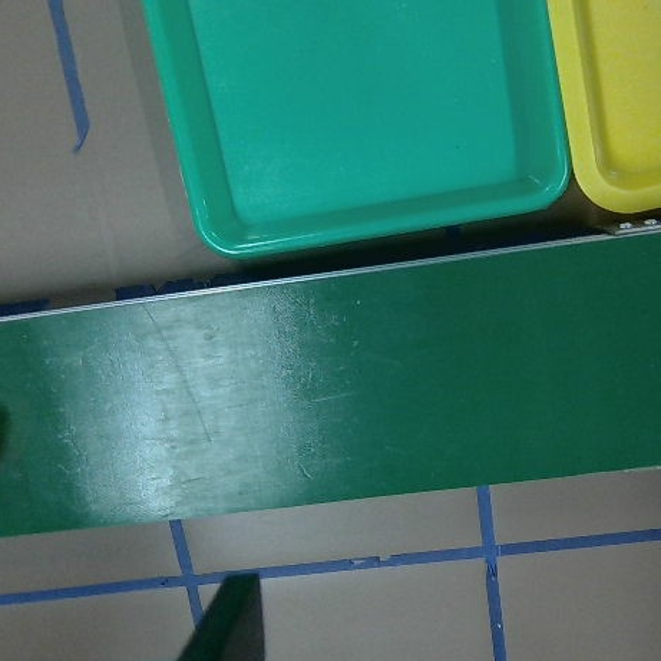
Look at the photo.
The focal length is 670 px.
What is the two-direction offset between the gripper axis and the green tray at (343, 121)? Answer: Left 5.9 centimetres, then up 17.4 centimetres.
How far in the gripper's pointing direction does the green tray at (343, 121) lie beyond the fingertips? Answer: 30.8 centimetres.
